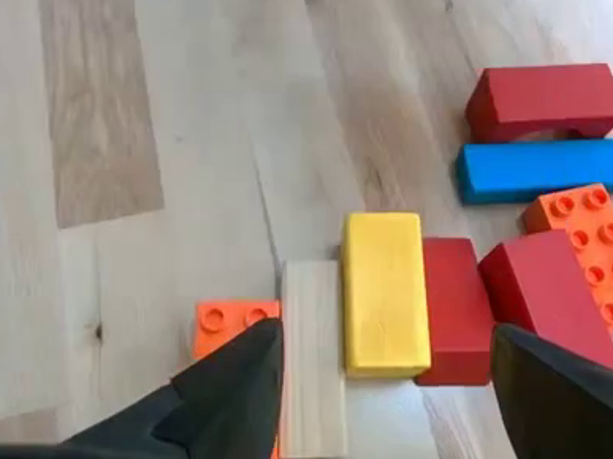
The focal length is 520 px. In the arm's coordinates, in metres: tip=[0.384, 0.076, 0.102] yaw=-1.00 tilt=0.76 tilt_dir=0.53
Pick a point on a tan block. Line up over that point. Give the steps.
Tan block: pixel (312, 355)
Where the gripper would land: (360, 404)
Error right in the picture ≈ -0.019 m
Error up in the picture ≈ 0.015 m
Picture right, in the arm's axes = (cos(yaw), sin(yaw)) = (cos(-1.00), sin(-1.00)) = (0.540, -0.841)
Picture up, in the arm's axes = (-sin(yaw), cos(yaw)) = (0.841, 0.540)
Move = error right × picture right + error up × picture up = -0.019 × (0.540, -0.841) + 0.015 × (0.841, 0.540) = (0.002, 0.024) m
Goal = tip + move = (0.384, 0.076) + (0.002, 0.024) = (0.386, 0.100) m
Length of the move = √(0.002² + 0.024²) = 0.024 m
Lined up to begin with (within 0.02 m)? 0.024 ≥ 0.02, so no
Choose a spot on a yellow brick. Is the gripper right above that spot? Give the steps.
Yellow brick: pixel (384, 290)
Where the gripper would land: (360, 404)
Error right in the picture ≈ 0.007 m
Error up in the picture ≈ 0.037 m
Picture right, in the arm's axes = (cos(yaw), sin(yaw)) = (cos(-1.00), sin(-1.00)) = (0.540, -0.841)
Picture up, in the arm's axes = (-sin(yaw), cos(yaw)) = (0.841, 0.540)
Move = error right × picture right + error up × picture up = 0.007 × (0.540, -0.841) + 0.037 × (0.841, 0.540) = (0.035, 0.014) m
Goal = tip + move = (0.384, 0.076) + (0.035, 0.014) = (0.419, 0.090) m
Length of the move = √(0.035² + 0.014²) = 0.038 m
Lined up (within 0.02 m)? 0.038 ≥ 0.02, so no
